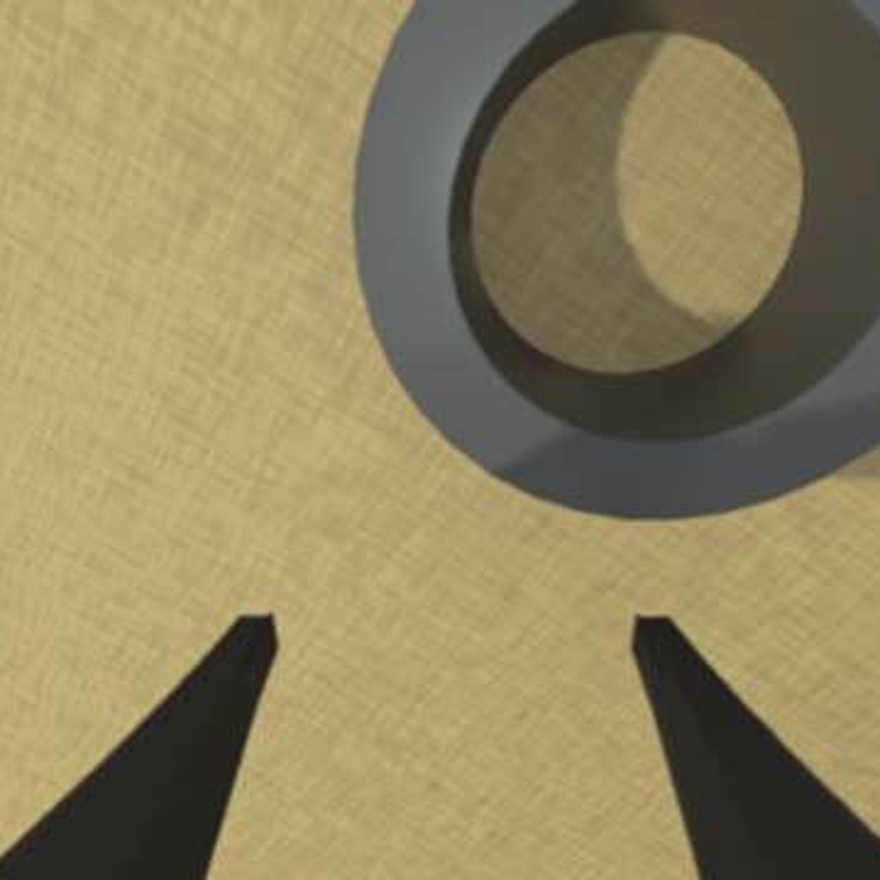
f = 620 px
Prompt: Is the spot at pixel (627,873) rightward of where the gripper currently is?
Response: yes

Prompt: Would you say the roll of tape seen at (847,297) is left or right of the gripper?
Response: right

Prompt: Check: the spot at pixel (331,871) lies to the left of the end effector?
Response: yes

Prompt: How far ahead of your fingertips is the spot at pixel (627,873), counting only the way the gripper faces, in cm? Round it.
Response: 5cm

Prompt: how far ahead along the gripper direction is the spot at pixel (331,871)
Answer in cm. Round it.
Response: 6cm

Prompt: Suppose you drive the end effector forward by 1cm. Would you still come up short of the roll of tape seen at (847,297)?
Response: yes

